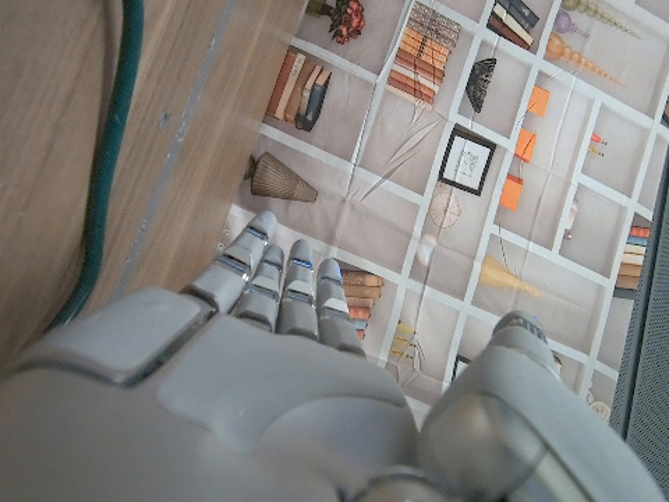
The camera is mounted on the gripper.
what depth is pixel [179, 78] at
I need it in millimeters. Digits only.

254

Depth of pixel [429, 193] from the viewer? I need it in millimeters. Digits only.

614

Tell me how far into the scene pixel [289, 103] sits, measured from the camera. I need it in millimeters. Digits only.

581

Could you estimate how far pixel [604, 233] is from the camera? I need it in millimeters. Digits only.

673

